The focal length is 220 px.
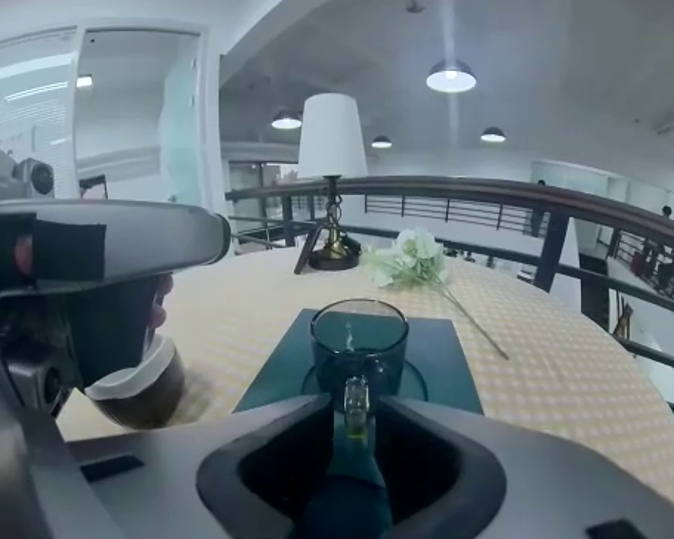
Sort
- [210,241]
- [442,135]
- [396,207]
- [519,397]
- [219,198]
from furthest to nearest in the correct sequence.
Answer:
[396,207] > [442,135] > [219,198] > [519,397] > [210,241]

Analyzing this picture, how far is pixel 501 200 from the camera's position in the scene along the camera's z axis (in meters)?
0.587

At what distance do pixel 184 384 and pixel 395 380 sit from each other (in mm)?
230

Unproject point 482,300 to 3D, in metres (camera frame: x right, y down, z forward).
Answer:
(0.268, 0.054, 0.359)

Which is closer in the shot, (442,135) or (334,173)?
(334,173)

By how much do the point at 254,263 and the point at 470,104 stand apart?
5202 millimetres

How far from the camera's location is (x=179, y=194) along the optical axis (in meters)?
1.947

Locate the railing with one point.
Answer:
(593, 204)

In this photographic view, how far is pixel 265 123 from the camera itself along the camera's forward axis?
4.427 m

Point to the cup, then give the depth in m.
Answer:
(356, 337), 0.140 m

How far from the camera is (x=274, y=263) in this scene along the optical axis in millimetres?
595

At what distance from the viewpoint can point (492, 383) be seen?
0.621 feet

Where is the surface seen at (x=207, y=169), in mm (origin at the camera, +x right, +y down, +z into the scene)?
(-1029, -807, 1606)

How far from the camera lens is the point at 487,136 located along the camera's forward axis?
3793 millimetres

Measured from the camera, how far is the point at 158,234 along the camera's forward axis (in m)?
0.074

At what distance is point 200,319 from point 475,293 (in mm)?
506

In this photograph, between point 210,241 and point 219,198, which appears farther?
point 219,198

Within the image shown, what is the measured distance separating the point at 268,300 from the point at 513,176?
226.86 inches

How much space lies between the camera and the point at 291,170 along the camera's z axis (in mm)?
5492
